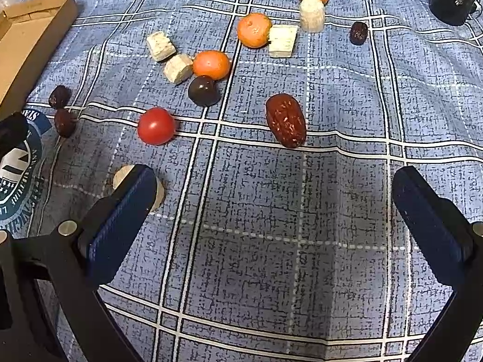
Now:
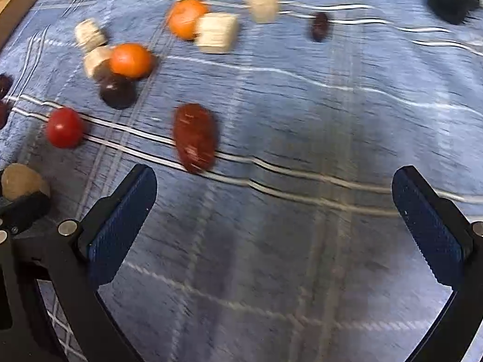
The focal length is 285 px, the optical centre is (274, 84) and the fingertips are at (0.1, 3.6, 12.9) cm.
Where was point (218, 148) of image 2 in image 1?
[305, 127]
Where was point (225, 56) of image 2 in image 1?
[290, 59]
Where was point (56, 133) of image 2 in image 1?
[152, 131]
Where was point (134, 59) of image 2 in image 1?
[218, 63]
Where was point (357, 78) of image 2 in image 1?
[393, 69]
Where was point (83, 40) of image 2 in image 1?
[156, 50]
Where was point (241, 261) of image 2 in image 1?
[339, 209]
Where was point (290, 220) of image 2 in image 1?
[368, 173]
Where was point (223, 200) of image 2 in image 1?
[317, 165]
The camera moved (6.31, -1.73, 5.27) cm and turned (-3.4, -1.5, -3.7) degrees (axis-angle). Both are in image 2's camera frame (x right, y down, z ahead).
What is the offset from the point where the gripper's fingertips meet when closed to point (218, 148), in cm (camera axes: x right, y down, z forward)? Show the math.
In image 1: (305, 127)
Lens distortion: small
Corrected for the turn = (305, 127) rotated by (3.4, 1.5, 3.7) degrees = (310, 112)
Shift in x = 310 - 218 = 92 px
Pixels from centre = 310 - 274 = 36 px
Depth = (focal length × move right - pixels from centre × move ahead) / shift = (285 × 6.31 - 36 × 5.27) / 92 = (1798.35 - 189.72) / 92 = 1608.63 / 92 = 17.5 cm
Right of the camera ≈ -3.5 cm
Down from the camera ≈ 4.1 cm
From the fingertips = (right, down, depth) - fingertips = (-3.5, 4.1, 17.5) - (0.1, 3.6, 12.9) = (-3.6, 0.5, 4.6) cm
Between the fingers? no
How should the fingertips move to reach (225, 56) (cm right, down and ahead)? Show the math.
In image 1: (290, 59)
Lens distortion: small
Corrected for the turn = (290, 59) rotated by (3.4, 1.5, 3.7) degrees = (300, 43)
Shift in x = 300 - 225 = 75 px
Pixels from centre = 300 - 274 = 26 px
Depth = (focal length × move right - pixels from centre × move ahead) / shift = (285 × 6.31 - 26 × 5.27) / 75 = (1798.35 - 137.02) / 75 = 1661.33 / 75 = 22.2 cm
Right of the camera = (x - centre x) × depth / focal length = (225 - 274) × 22.2 / 285 = -3.8 cm
Down from the camera = (y - centre y) × depth / focal length = (56 - 84) × 22.2 / 285 = -2.2 cm
From the fingertips = (right, down, depth) - fingertips = (-3.8, -2.2, 22.2) - (0.1, 3.6, 12.9) = (-3.9, -5.8, 9.3) cm
Between the fingers? no
